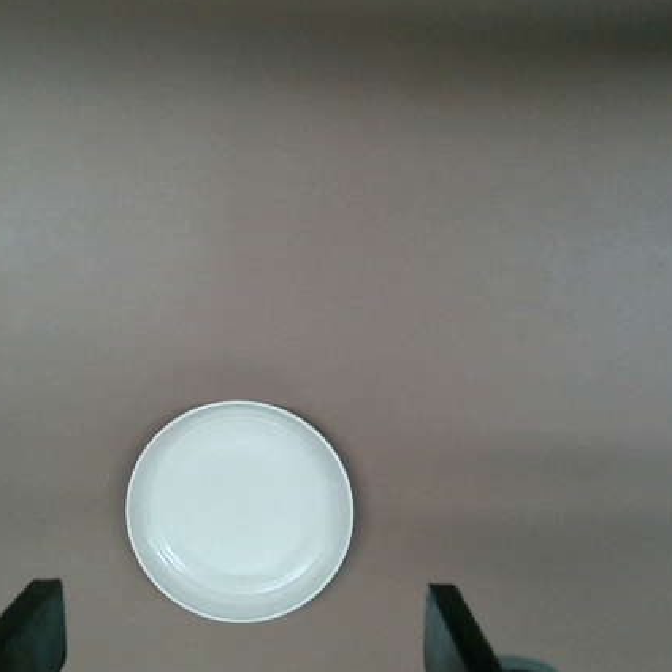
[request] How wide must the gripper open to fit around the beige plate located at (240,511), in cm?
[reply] 20.0
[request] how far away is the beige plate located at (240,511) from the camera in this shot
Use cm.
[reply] 55.0
